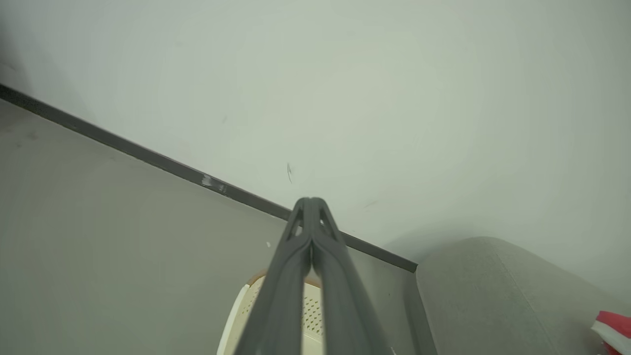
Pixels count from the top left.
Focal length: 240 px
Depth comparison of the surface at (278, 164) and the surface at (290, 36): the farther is the surface at (278, 164).
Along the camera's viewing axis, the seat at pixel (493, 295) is 45.3 centimeters out.
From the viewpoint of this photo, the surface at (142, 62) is 50.4 centimeters away.
